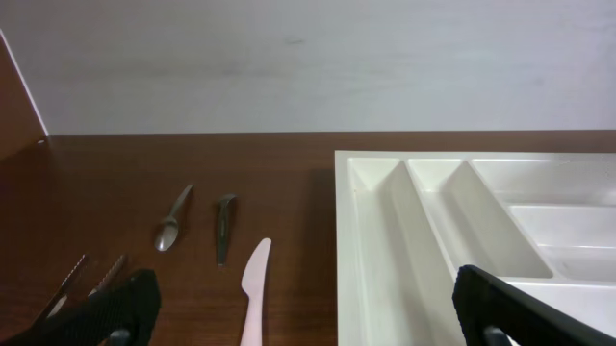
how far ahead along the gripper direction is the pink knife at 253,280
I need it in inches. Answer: Estimated 6.2 in.
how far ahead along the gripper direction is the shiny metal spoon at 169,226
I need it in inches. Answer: Estimated 9.1 in.
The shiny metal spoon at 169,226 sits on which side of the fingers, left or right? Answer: From what I can see, left.
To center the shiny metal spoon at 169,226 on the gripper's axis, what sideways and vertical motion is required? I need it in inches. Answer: It's 6.4 in to the left and 5.7 in down.
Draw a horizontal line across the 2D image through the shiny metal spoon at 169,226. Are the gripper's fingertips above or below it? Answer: In the 2D image, the gripper's fingertips are below the shiny metal spoon at 169,226.
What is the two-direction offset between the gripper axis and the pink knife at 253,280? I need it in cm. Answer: To center the pink knife at 253,280 on the tool axis, the gripper moves 5.4 cm to the left and 15.6 cm down.
